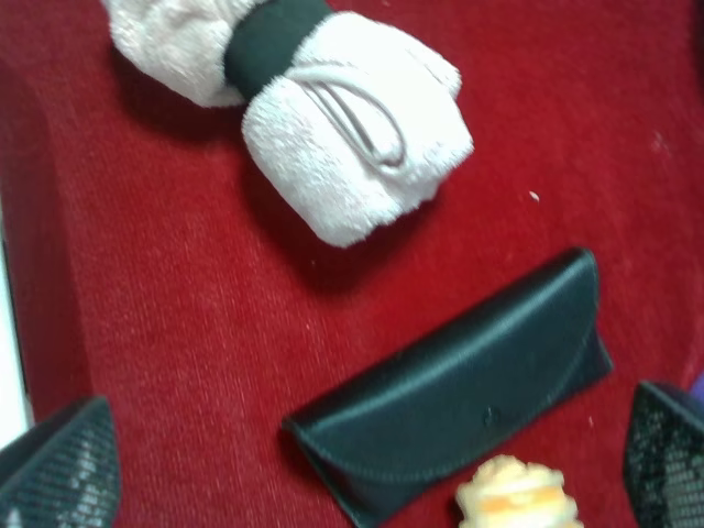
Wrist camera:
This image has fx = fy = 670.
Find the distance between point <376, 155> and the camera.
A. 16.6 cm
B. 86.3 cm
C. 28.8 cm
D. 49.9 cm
C.

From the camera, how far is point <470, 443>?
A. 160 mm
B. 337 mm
B.

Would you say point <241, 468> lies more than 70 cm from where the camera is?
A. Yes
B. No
B.

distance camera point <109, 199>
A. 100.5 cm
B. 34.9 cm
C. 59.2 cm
B.

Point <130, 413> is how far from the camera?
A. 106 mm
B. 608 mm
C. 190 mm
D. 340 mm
D.

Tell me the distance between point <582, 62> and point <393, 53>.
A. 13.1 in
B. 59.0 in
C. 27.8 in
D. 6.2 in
D.

